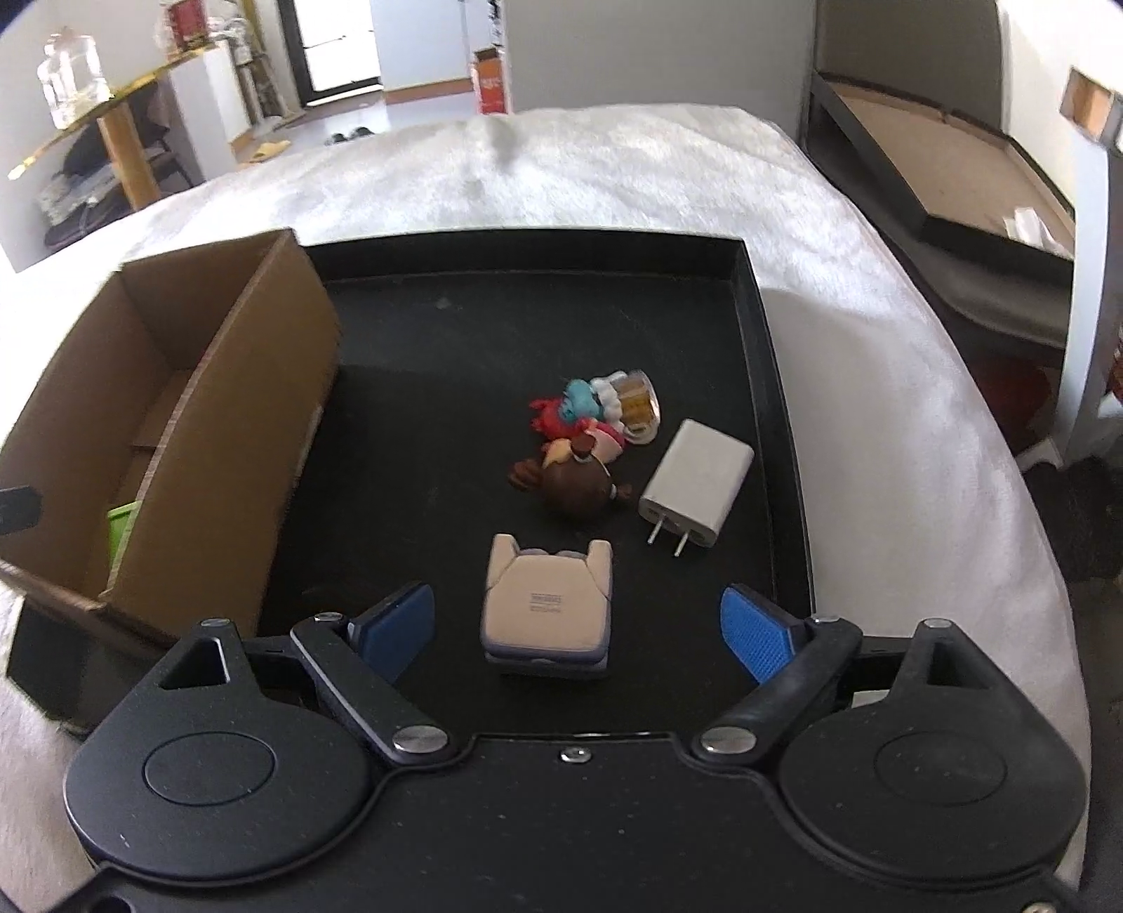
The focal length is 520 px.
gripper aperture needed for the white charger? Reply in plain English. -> In reality, the white charger is 3.3 centimetres wide.
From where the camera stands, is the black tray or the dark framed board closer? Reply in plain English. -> Of the two, the black tray and the dark framed board, the one nearest the camera is the black tray.
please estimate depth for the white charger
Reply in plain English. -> In camera coordinates, the white charger has a depth of 20.2 centimetres.
